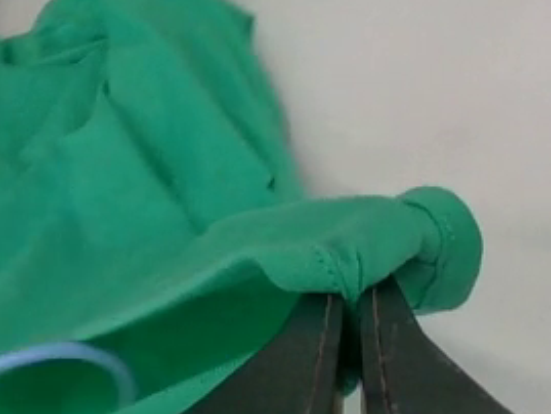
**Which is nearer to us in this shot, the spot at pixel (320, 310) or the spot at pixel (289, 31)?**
spot at pixel (320, 310)

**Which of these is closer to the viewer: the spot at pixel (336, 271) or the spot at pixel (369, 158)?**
spot at pixel (336, 271)

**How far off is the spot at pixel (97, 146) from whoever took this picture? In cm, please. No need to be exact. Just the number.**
40

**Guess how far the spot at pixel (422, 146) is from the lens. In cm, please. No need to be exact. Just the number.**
37

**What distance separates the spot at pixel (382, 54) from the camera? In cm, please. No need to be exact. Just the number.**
41

